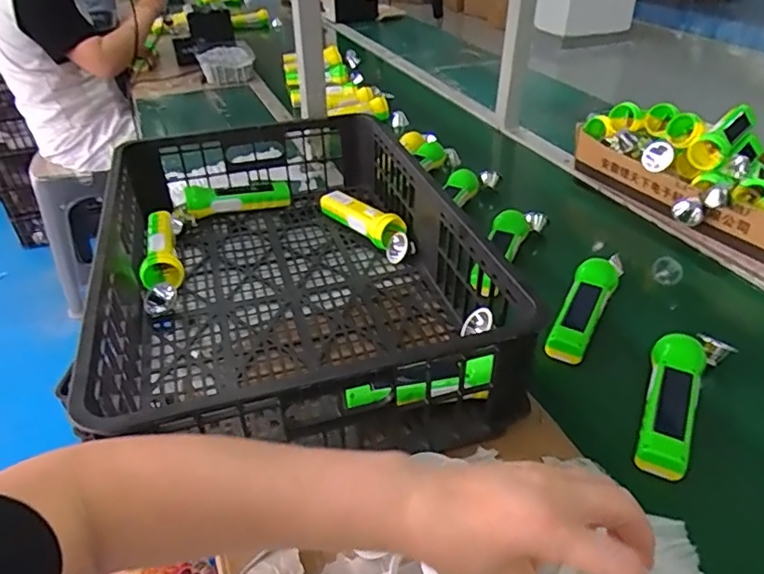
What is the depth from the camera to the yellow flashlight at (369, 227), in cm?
82.1
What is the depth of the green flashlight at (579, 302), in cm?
68.3
